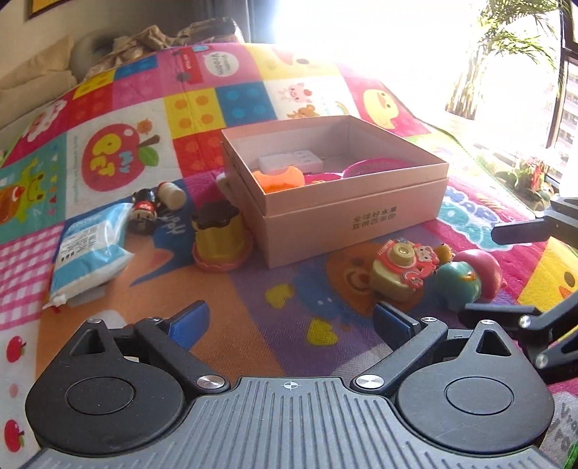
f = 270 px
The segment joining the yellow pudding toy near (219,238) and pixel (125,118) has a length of 35.9 centimetres.
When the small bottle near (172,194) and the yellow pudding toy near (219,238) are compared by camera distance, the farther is the small bottle.
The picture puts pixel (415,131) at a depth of 58.9 centimetres.
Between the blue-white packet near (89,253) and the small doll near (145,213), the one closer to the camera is the blue-white packet.
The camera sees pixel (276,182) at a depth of 26.7 centimetres.
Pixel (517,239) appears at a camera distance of 16.1 centimetres.
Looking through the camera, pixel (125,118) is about 38.1 centimetres away.
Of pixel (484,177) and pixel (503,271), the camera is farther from pixel (484,177).
